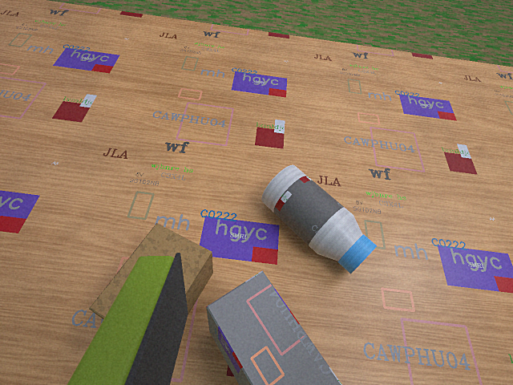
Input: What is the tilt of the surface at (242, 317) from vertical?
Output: 90 degrees
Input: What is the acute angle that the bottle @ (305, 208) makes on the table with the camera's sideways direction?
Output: 47 degrees
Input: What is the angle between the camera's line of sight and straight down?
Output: 34 degrees
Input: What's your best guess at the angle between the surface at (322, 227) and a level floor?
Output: 39 degrees
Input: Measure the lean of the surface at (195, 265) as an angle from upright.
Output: 89 degrees
